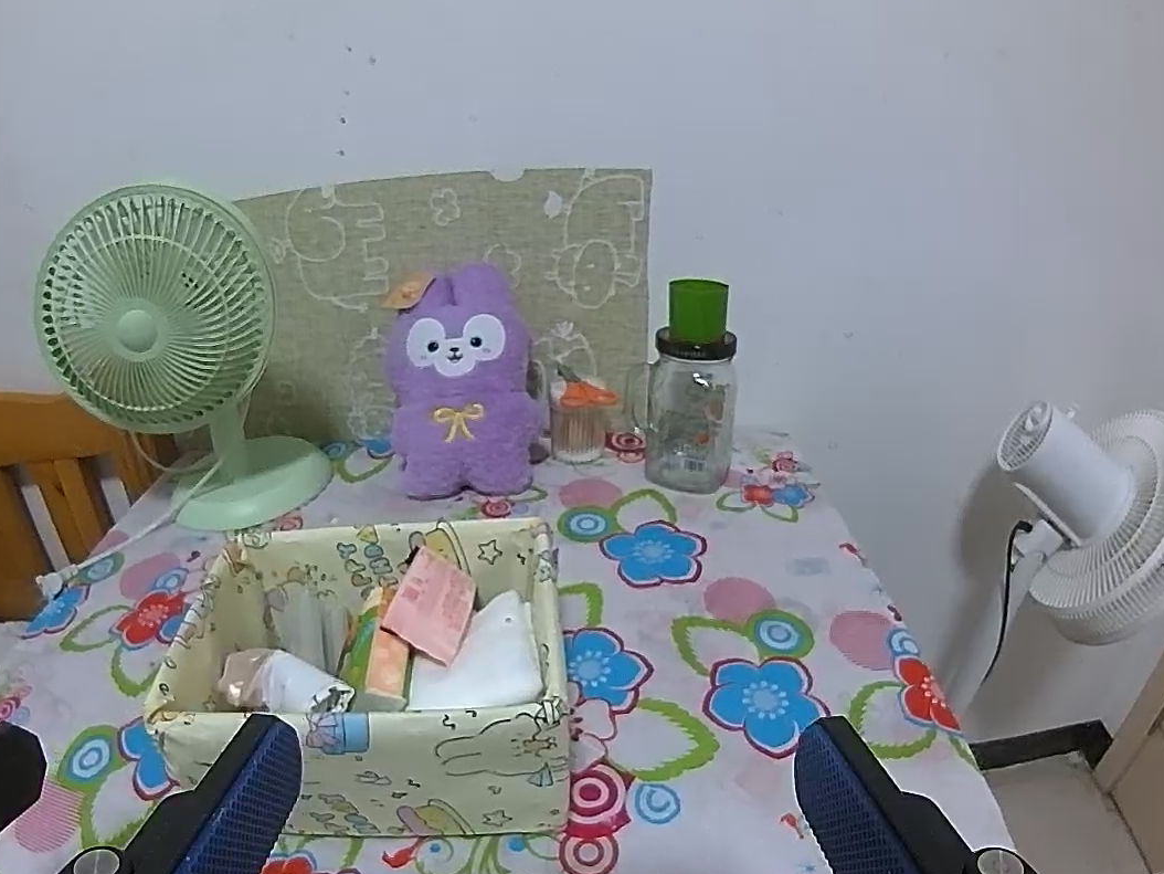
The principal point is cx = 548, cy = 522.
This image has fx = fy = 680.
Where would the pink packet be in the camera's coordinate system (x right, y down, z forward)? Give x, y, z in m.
-0.057, 0.035, 0.338
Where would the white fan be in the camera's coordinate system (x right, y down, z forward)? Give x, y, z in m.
0.608, 0.009, 0.533
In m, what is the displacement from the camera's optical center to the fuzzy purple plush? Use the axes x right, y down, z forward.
-0.081, -0.168, 0.595
